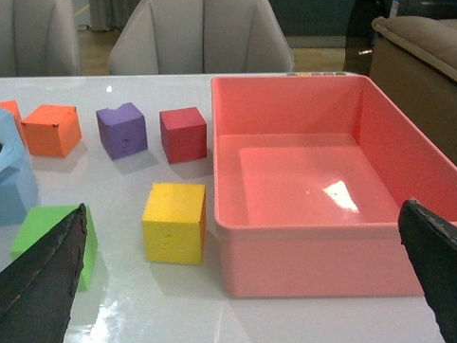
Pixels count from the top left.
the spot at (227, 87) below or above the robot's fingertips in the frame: above
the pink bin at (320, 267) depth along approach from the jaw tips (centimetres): 15.5
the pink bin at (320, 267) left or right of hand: right
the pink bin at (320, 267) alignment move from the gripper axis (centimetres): right 10.3, down 20.9
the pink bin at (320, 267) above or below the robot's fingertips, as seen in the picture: below
